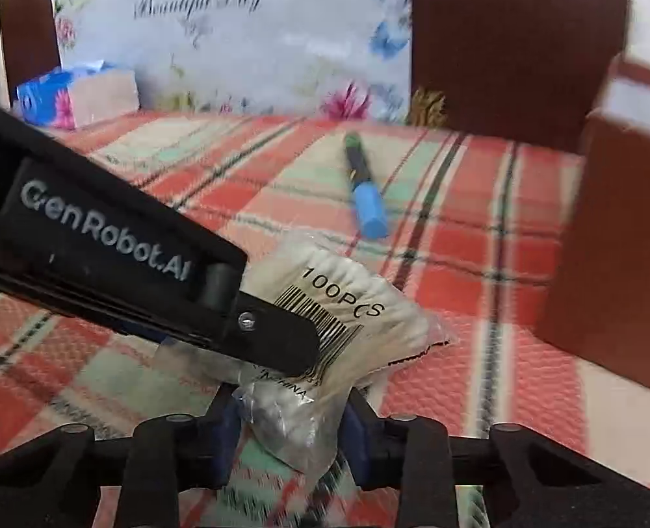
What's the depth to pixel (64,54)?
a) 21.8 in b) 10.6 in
a
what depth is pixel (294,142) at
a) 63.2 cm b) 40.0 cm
b
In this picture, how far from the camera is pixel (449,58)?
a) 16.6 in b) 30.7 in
a
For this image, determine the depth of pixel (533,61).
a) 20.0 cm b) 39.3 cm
b
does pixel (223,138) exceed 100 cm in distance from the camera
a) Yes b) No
b
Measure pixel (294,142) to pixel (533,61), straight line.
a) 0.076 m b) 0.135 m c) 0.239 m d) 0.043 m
c
